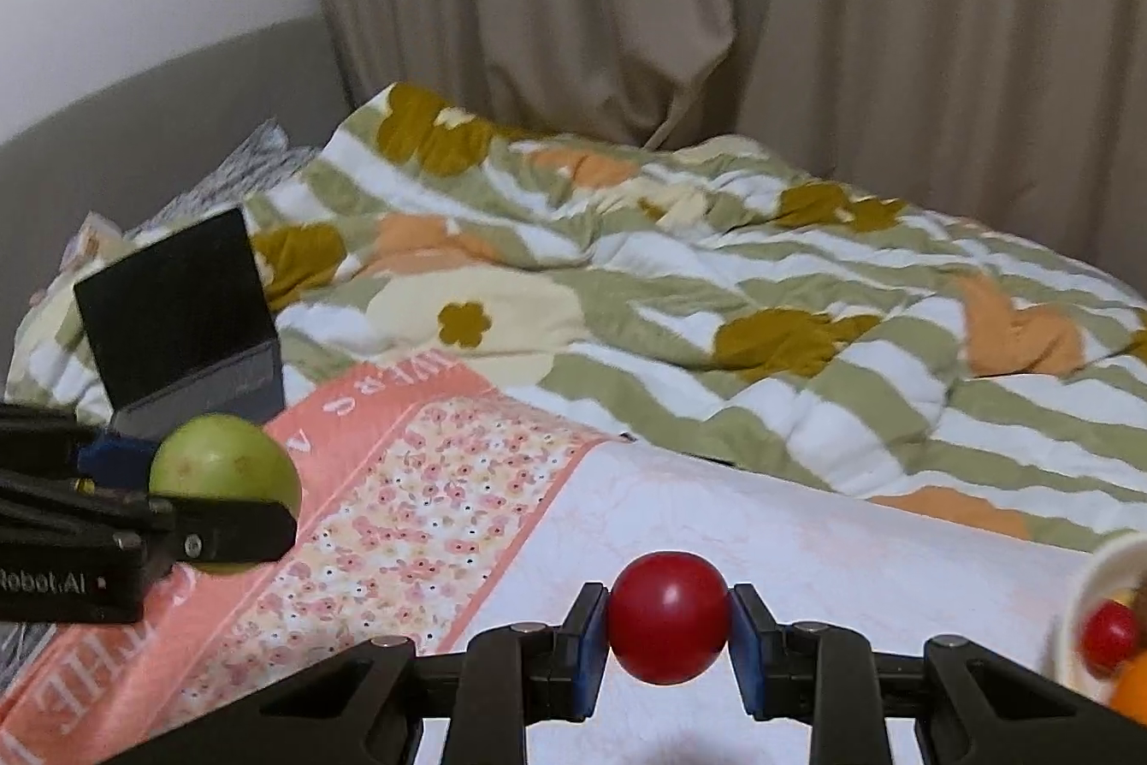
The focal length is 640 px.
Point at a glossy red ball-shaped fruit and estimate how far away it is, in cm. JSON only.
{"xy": [666, 607], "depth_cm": 12.8}
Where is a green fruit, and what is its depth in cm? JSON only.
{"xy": [215, 456], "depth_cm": 14.8}
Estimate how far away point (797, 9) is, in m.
1.014
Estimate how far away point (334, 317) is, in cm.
74.5
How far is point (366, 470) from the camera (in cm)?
33.5
